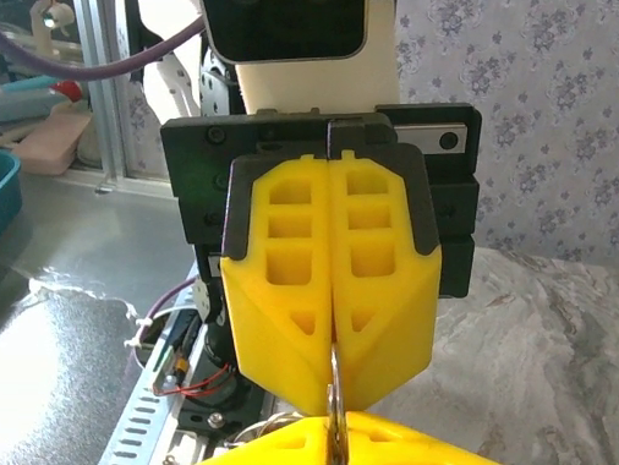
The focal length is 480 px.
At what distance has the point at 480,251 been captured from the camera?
0.686m

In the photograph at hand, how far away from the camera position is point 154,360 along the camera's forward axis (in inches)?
18.64

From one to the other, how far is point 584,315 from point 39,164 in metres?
0.779

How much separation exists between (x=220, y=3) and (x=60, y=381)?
42.6 centimetres

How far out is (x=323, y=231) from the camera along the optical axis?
0.113 m

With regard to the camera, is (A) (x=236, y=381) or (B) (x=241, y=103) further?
(A) (x=236, y=381)

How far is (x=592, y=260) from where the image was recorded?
2.477 feet

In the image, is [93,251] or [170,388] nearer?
[170,388]

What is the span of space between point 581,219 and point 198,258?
0.713 metres

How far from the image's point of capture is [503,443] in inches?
16.97

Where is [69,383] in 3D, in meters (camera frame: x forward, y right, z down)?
(0.441, -0.221, 0.139)

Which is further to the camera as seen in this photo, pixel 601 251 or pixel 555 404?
pixel 601 251

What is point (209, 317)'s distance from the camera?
0.396 meters

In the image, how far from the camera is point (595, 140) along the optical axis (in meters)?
0.646

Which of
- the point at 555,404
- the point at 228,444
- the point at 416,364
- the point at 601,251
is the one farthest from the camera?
the point at 601,251

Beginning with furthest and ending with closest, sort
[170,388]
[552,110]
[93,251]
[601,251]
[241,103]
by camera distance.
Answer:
1. [601,251]
2. [552,110]
3. [93,251]
4. [170,388]
5. [241,103]

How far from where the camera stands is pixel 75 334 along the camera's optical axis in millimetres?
486

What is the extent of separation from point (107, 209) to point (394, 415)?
18.27 inches

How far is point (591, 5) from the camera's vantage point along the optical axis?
559 millimetres

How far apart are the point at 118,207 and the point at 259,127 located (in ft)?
1.899

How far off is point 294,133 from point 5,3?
1.209 meters

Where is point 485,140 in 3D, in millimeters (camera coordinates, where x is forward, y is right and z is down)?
(663, 246, -129)

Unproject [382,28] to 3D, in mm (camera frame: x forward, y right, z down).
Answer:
(148, 22, -62)
